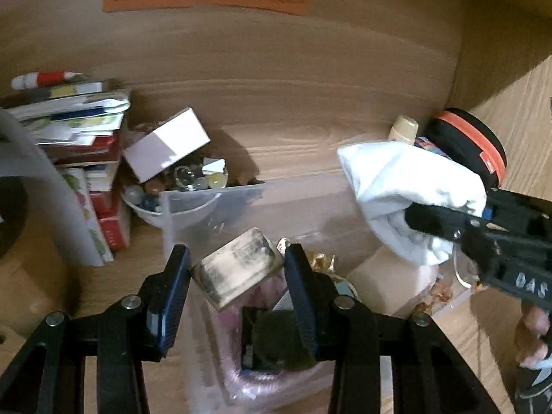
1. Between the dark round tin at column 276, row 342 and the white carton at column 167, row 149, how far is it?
171 mm
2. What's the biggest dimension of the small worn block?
38 mm
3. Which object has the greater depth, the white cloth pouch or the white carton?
The white carton
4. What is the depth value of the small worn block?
114 mm
